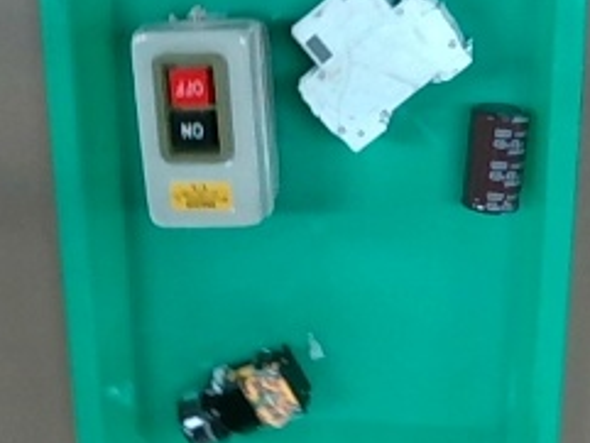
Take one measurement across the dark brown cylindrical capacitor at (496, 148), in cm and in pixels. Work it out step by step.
True size ≈ 5.2 cm
Endpoints: (489, 210), (502, 106)
Size in pixels = √((502 - 489)² + (210 - 106)²) = 105 px
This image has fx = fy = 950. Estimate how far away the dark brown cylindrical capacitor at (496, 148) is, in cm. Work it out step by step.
Distance from the camera = focal length × true size / size in pixels = 950 × 5.2 / 105 = 47.0 cm
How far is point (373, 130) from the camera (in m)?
0.455
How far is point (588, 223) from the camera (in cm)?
49.9
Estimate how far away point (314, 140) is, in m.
0.495
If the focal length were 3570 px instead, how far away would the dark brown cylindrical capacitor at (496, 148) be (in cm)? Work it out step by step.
Distance from the camera = focal length × true size / size in pixels = 3570 × 5.2 / 105 = 176.8 cm
